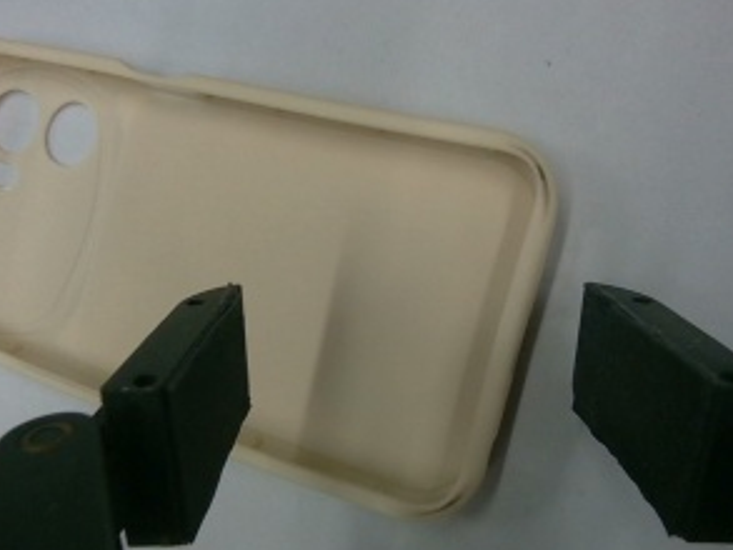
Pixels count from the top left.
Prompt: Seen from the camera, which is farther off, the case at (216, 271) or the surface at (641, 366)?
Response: It's the case at (216, 271).

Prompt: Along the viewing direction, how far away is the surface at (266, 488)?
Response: Estimated at 5.2 inches.

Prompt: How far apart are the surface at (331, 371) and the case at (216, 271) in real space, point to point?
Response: Around 1.5 inches.

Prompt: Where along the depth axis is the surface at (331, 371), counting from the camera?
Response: I'd estimate 5.0 inches.

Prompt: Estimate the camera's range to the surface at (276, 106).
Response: Depth: 5.3 inches.

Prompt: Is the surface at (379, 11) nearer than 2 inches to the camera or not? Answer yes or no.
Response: no

